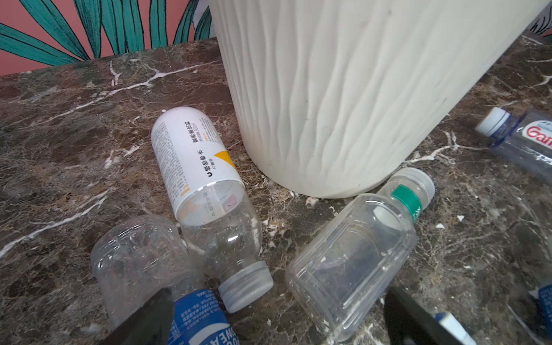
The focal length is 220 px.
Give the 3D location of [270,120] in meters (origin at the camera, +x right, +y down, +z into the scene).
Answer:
(-0.005, -0.040, 0.181)

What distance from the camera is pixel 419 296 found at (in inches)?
7.94

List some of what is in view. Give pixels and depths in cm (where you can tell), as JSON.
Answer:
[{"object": "blue-label bottle", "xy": [202, 337], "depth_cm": 13.5}, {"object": "white-and-yellow bottle", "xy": [192, 156], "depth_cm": 19.6}, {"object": "clear green-banded bottle", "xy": [353, 255]}]

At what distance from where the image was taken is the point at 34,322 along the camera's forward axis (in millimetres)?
187

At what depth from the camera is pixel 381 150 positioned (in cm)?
18.1

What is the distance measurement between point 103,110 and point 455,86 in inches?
16.05

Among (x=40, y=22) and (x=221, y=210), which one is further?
(x=40, y=22)

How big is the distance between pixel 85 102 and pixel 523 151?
58.1 centimetres

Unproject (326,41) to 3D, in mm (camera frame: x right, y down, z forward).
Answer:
(25, -62, 112)

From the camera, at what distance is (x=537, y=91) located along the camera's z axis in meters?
0.363

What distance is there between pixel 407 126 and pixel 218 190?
15.2cm

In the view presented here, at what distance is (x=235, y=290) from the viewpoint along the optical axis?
16.1cm

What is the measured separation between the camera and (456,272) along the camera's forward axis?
0.213 meters

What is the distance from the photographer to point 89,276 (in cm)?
20.7

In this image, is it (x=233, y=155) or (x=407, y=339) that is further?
(x=233, y=155)

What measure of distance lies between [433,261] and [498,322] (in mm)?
60

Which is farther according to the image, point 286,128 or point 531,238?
point 531,238

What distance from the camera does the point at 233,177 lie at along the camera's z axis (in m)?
0.202
